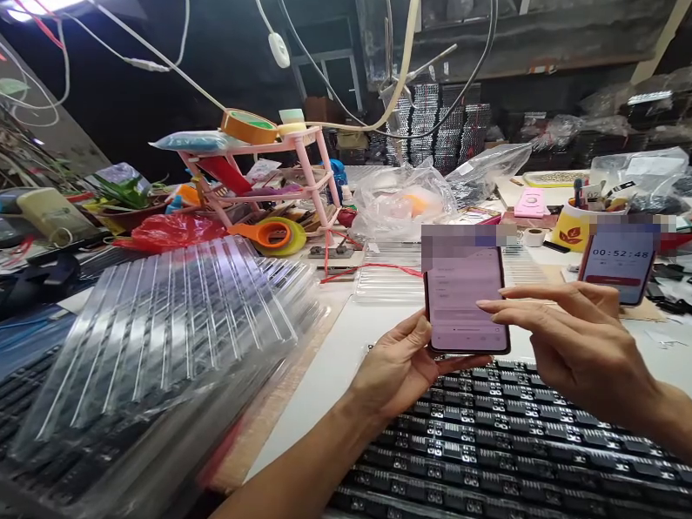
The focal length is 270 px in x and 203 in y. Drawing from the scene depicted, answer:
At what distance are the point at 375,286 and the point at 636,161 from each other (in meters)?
0.746

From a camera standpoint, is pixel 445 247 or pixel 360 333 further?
pixel 360 333

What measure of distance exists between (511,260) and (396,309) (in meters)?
0.282

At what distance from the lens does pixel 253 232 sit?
2.230ft

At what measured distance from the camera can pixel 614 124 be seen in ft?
6.178

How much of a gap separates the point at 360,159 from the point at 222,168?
125.87 inches

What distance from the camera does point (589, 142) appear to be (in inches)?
75.91

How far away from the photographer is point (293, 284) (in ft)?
1.306

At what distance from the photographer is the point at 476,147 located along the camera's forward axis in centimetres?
273.3

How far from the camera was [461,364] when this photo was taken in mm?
257

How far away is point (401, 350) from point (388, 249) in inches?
14.78

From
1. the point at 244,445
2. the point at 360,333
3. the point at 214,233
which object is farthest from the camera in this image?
the point at 214,233

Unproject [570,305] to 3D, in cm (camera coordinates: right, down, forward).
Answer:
(15.8, 4.3, 17.7)

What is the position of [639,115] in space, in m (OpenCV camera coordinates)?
(2.379, -1.560, 1.918)

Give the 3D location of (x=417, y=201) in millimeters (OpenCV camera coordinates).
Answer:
(184, -197, 672)

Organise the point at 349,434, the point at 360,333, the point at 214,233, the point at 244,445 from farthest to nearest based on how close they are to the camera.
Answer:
the point at 214,233 → the point at 360,333 → the point at 244,445 → the point at 349,434

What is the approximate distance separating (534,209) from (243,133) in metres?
0.718

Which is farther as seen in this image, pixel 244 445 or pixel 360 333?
pixel 360 333

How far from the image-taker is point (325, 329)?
0.452m

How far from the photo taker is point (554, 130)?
1.987 m

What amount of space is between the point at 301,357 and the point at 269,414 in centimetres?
9.3

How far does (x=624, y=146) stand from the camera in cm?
191.9

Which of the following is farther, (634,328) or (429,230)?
(634,328)
